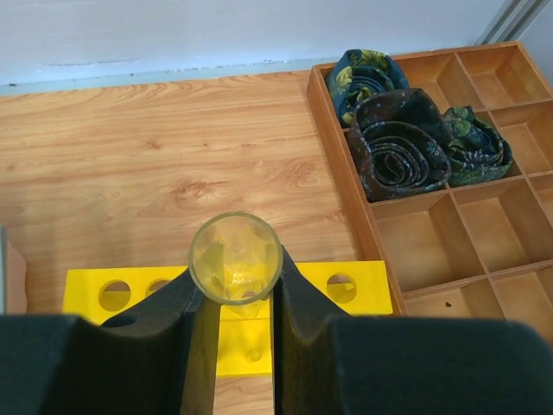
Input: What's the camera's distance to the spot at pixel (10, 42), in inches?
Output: About 15.1 inches from the camera.
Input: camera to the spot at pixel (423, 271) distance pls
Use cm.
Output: 37.0 centimetres from the camera.
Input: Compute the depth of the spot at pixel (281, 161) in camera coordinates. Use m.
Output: 0.409 metres from the camera.
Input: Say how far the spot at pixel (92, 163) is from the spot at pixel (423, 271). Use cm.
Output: Roughly 35.8 centimetres.
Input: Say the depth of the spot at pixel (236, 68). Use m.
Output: Looks like 0.470 metres.
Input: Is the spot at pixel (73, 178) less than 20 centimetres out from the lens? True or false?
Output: false
